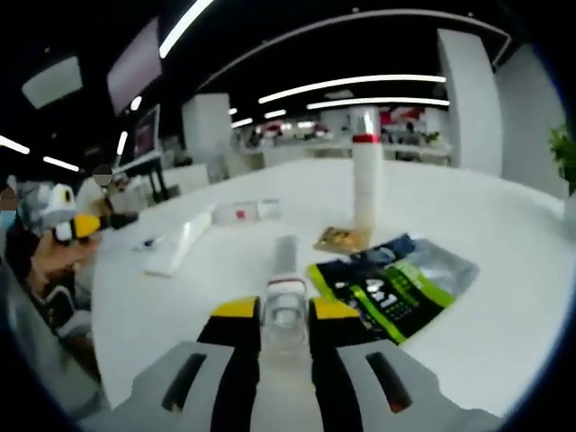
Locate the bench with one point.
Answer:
(504, 270)

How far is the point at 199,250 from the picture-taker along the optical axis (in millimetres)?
255

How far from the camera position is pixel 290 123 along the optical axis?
15.302ft

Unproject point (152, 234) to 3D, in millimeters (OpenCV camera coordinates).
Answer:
(-280, 39, 329)

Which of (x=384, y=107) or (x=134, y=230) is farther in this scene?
(x=384, y=107)

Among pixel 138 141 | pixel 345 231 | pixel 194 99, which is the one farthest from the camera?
pixel 194 99

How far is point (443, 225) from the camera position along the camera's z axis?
22.5cm

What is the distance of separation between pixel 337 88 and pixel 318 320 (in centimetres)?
510.4

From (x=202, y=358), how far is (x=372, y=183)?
24.7 cm

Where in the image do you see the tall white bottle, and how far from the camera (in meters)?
(365, 184), 0.233 meters

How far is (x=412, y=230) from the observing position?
230 millimetres

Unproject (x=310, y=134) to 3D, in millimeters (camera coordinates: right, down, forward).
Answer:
(621, -2139, 4714)

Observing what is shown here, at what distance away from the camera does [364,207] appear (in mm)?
246

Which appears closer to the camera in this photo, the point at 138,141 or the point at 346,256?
the point at 346,256

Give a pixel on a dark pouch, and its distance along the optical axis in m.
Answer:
[391,290], 0.140 m

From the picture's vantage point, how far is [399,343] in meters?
0.092

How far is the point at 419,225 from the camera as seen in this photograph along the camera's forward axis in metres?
0.240

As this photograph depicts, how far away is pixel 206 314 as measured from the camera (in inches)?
5.73

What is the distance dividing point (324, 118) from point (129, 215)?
4.994 m

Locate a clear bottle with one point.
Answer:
[285, 292]

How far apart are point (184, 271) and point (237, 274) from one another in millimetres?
75
